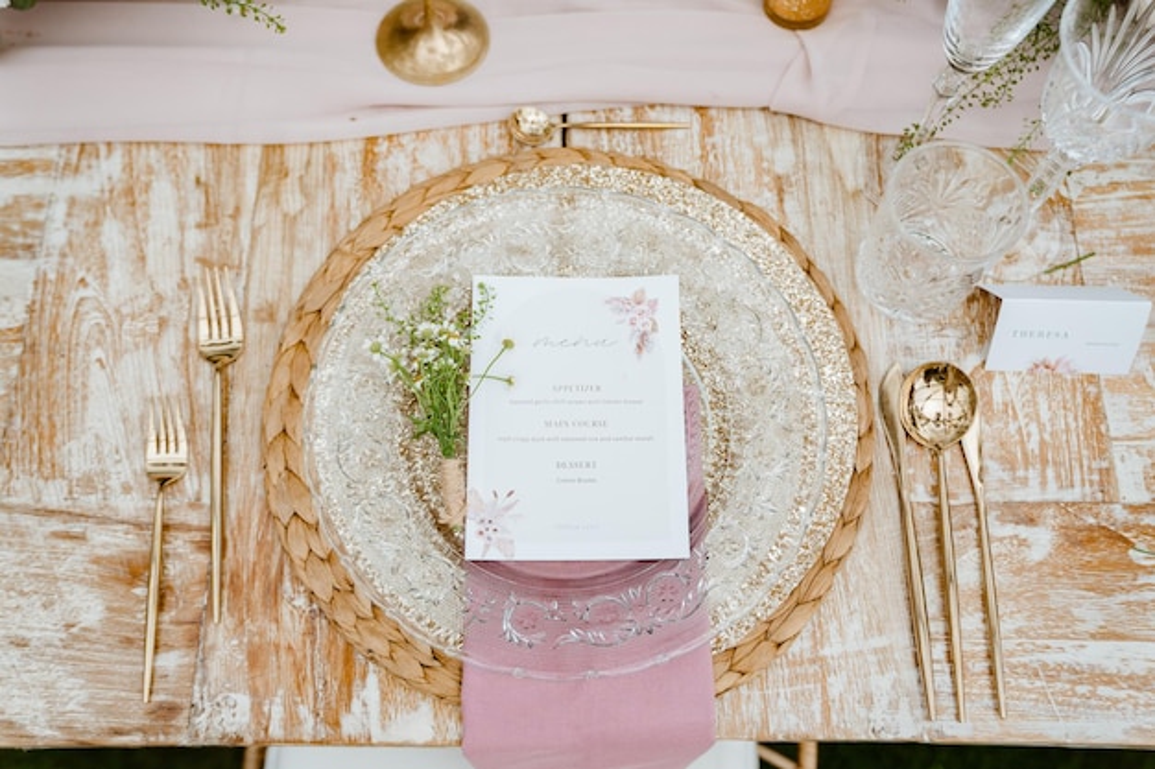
[INFO] range to the gold spoon at pixel (941, 432): 0.793 m
[INFO] distance between the round glass charger plate at pixel (729, 364) and the gold fork at pixel (220, 356): 0.310 m
[INFO] distance between the woven rattan placemat at pixel (301, 504) and the gold metal cutlery at pixel (941, 428): 0.382 m
[INFO] the gold fork at pixel (220, 356) depth: 0.804 m
[INFO] direct distance the gold knife at pixel (908, 522)–the gold spoon at pixel (941, 432): 0.061 m
[INFO] the gold knife at pixel (908, 522) z-depth: 0.776 m
[INFO] Distance (the spot at (1141, 98), the spot at (1069, 238)): 0.097 m
[INFO] measured depth of the woven rattan placemat: 0.757 m
